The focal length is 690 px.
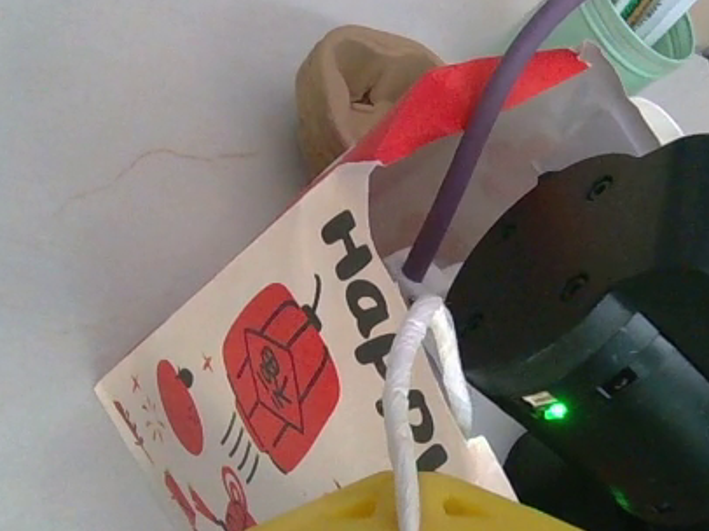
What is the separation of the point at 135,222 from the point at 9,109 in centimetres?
8.9

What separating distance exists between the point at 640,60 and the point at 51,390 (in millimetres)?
419

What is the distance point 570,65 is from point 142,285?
26.4 cm

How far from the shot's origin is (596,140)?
0.209 metres

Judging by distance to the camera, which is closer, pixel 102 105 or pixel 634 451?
pixel 634 451

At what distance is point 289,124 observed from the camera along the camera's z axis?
18.64 inches

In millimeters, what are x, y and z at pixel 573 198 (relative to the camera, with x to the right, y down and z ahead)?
(46, -14, 141)

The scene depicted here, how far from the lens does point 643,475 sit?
0.133 meters

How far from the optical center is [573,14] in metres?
0.471

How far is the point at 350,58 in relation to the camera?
1.415 feet

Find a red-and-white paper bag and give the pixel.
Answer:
(259,343)

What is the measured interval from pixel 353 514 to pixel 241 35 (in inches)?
17.67

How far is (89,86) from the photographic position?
1.344ft

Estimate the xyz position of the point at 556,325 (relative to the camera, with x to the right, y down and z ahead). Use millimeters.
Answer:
(36, 11, 119)

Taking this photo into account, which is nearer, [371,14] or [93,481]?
[93,481]

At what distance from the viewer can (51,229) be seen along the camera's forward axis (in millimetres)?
370

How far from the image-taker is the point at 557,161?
209mm
